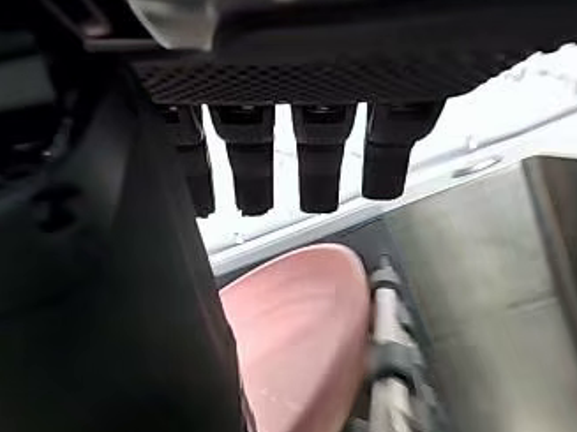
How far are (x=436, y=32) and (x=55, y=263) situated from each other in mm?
47

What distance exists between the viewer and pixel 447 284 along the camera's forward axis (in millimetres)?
304

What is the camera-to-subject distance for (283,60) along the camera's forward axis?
67mm

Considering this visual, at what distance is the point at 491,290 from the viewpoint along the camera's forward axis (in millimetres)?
304

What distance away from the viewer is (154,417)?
0.207 feet

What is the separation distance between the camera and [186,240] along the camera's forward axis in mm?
64

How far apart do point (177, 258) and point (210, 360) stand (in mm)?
16

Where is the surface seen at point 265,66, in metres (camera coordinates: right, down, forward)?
(-0.003, -0.019, 0.068)

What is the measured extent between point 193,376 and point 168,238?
0.060 feet

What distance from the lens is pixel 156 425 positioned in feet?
0.209

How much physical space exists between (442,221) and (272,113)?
0.674ft

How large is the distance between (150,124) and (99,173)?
0.011m

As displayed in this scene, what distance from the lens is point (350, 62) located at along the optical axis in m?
0.068

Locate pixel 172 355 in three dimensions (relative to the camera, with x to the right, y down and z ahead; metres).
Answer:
(-0.014, 0.017, 0.062)

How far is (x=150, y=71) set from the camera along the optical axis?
0.222 feet

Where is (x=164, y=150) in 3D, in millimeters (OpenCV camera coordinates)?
(-15, -8, 62)

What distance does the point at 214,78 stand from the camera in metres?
0.072
